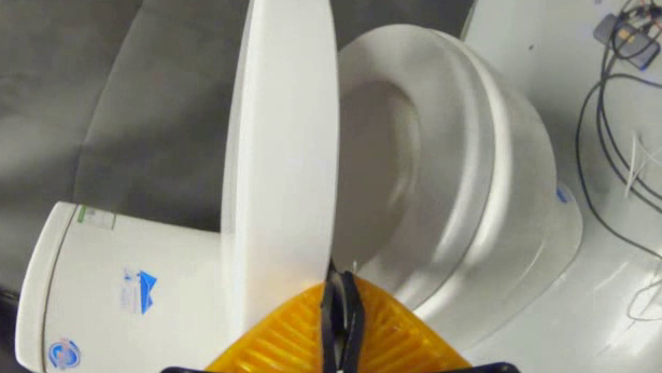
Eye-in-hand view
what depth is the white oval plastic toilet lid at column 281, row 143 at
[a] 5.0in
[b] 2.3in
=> [a] 5.0in
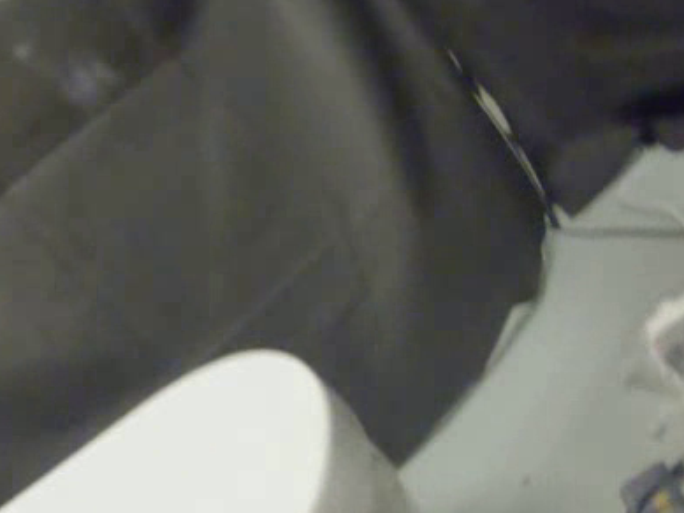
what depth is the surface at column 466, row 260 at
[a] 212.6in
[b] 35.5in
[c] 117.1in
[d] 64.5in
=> [b] 35.5in
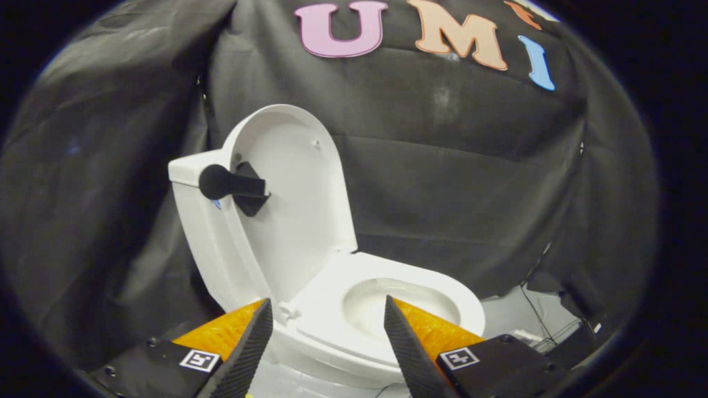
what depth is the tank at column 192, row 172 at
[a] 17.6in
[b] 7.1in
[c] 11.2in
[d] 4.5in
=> [c] 11.2in
